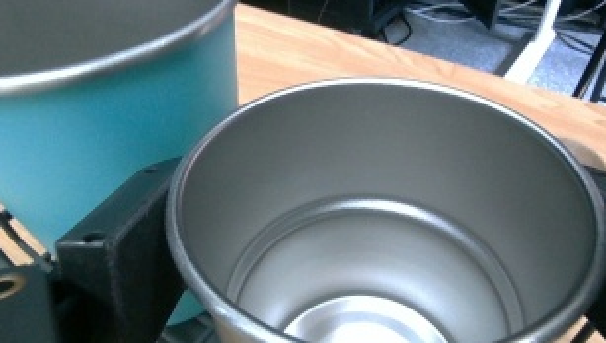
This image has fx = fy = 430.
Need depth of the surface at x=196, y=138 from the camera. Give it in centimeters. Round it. 9 cm.
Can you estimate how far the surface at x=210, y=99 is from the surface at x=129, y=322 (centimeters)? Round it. 5 cm.
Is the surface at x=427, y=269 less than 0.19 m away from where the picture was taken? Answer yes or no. Yes.
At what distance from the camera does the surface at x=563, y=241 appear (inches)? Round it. 3 in.
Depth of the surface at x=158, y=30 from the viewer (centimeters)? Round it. 15 cm.
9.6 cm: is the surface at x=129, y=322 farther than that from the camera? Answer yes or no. No.
